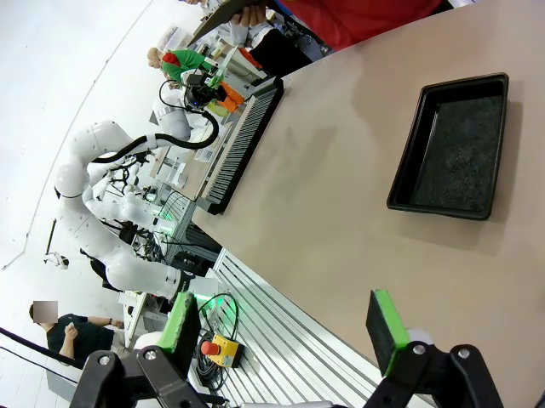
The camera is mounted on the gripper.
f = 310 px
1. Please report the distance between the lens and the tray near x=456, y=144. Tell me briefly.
Maybe 0.32 m.
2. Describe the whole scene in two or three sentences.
A black open tray rests on a tan work surface, with dark gripper fingers that have green parts reaching in from the bottom edge. On the left are white robot arms, cables and a yellow box with a red button, beside a surface of metal slats. Several people are around the workspace, including someone in red at the top edge and someone in a green top farther back.
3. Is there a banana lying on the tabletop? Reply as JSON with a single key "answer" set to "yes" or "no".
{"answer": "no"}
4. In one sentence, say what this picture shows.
A gripper's view, turned sideways, of a tan tabletop holding a black rectangular tray, with white robot arms and people in the background.
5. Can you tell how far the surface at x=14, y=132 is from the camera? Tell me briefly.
Looks like 3.81 m.
